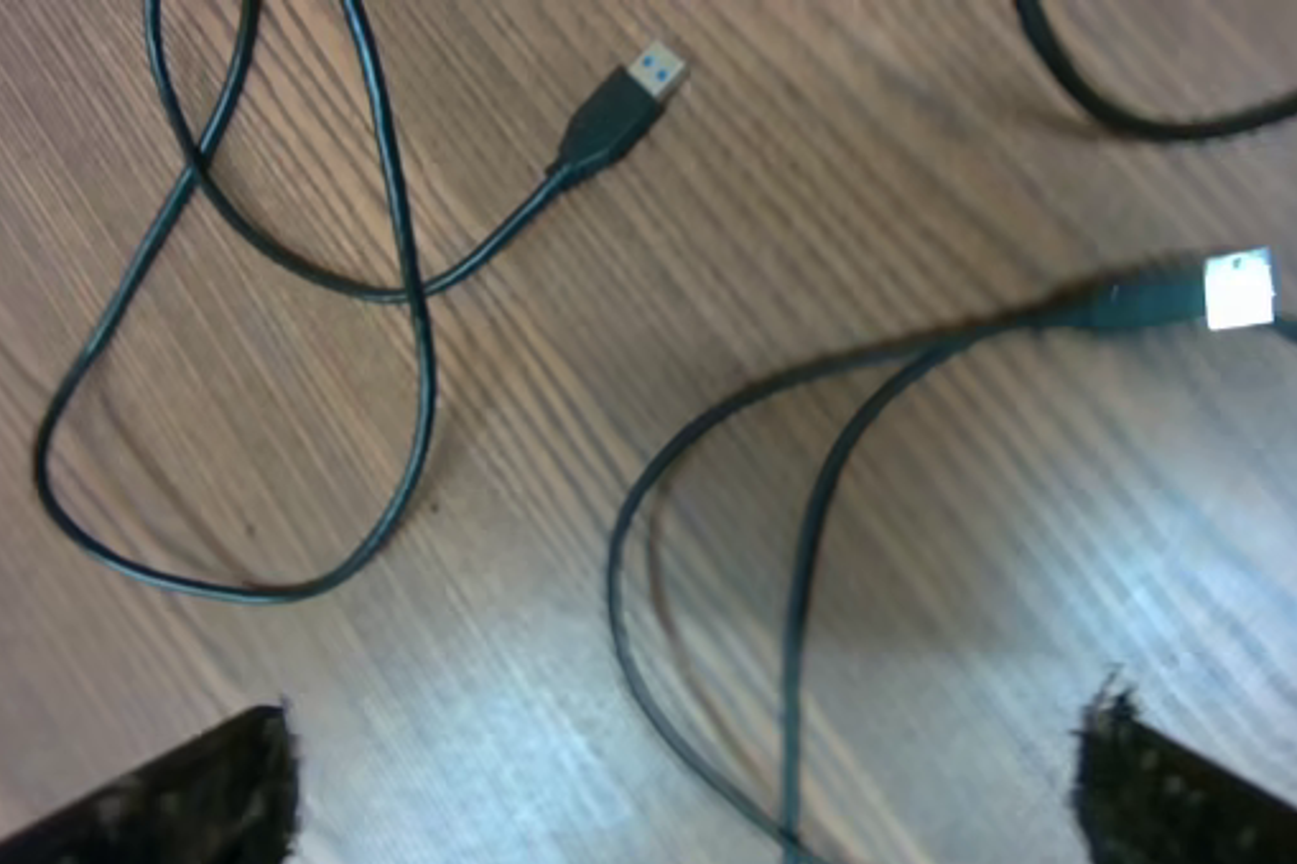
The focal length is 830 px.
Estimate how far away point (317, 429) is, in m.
0.27
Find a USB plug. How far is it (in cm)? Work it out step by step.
Pixel: (620, 113)
Edges: (564, 173), (672, 54)
Apparent span = √((672 - 564)² + (173 - 54)²) = 161 px
True span ≈ 4.5 cm
Distance = focal length × true span / apparent span = 830 × 4.5 / 161 = 23.2 cm
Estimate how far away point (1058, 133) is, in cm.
20.6
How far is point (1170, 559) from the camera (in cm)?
20.3
